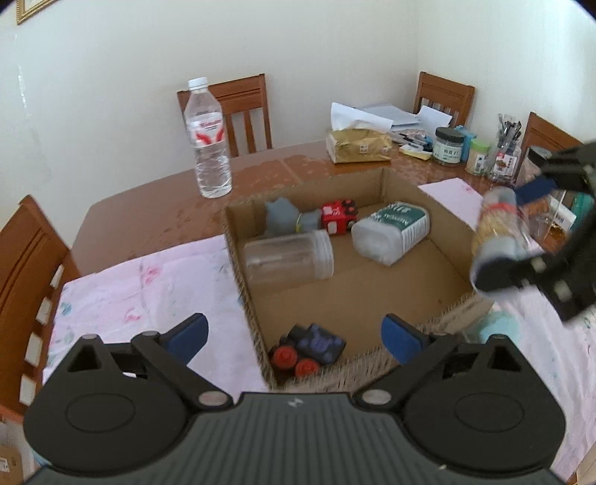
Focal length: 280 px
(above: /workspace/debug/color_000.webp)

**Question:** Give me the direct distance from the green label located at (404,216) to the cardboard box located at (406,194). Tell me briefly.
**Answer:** They're about 70 millimetres apart.

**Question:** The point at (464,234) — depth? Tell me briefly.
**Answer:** 272 millimetres or so.

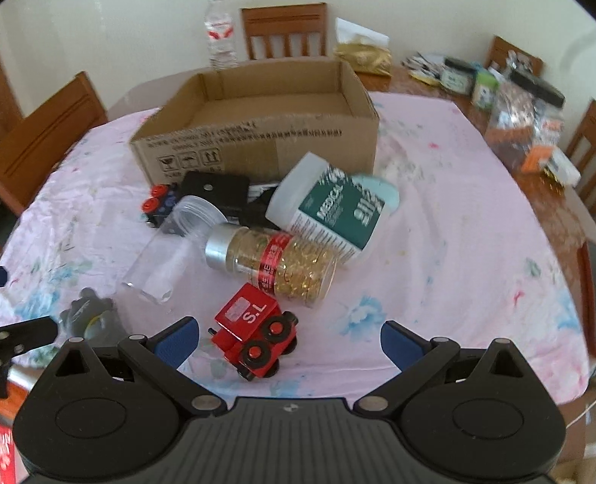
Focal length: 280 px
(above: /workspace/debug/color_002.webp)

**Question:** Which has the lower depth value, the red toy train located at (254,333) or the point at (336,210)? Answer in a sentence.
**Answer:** The red toy train located at (254,333) is nearer the lens.

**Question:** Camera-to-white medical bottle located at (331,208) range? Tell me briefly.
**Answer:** Its depth is about 199 millimetres.

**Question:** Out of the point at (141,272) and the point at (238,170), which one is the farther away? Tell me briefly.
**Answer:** The point at (238,170) is further away.

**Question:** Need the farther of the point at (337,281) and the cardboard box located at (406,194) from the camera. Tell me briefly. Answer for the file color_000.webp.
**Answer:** The cardboard box located at (406,194) is further away.

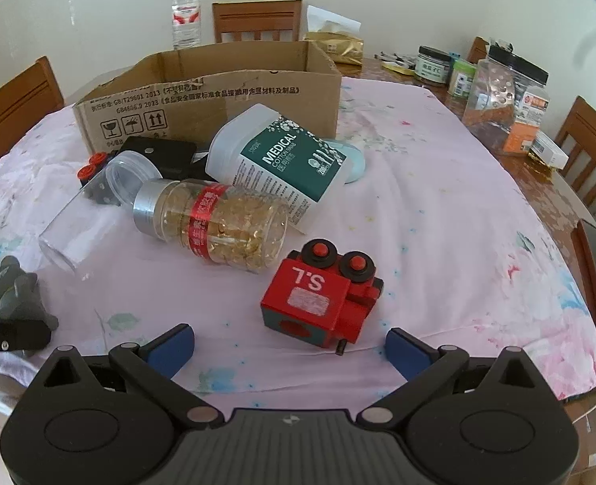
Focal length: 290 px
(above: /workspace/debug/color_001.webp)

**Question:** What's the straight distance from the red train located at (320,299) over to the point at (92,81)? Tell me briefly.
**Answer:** approx 830 millimetres

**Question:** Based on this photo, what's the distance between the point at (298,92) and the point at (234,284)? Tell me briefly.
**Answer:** Just about 164 millimetres.

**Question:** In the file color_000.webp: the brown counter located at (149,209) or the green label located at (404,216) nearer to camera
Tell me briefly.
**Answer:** The green label is nearer.

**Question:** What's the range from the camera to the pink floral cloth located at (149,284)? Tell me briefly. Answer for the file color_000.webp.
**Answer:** I'd estimate 333 millimetres.

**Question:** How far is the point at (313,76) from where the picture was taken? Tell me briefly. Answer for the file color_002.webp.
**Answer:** Its depth is about 411 millimetres.

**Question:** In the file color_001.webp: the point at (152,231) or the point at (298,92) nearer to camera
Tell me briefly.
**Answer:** The point at (152,231) sits closer.

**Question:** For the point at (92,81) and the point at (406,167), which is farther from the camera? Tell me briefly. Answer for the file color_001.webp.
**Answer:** Farther: the point at (92,81)

